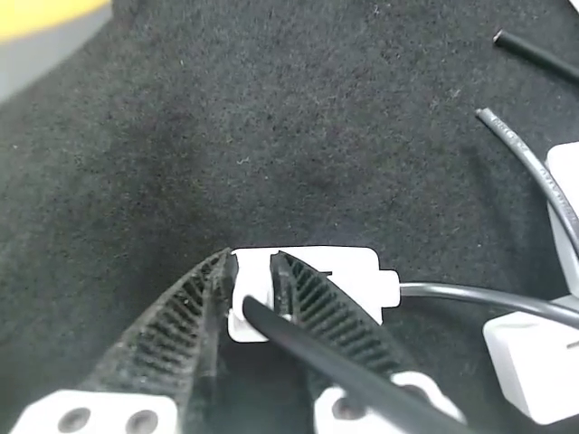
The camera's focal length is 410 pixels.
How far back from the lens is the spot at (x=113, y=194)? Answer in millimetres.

145 mm or so.

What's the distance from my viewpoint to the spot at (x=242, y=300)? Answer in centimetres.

The spot at (x=242, y=300) sits about 11.6 cm away.

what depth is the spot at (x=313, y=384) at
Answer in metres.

0.082 m.

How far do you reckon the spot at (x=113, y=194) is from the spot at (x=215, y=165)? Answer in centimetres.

Roughly 3.7 cm in a straight line.

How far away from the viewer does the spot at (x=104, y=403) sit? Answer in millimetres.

The depth is 74 mm.

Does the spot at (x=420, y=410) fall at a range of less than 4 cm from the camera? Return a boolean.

false

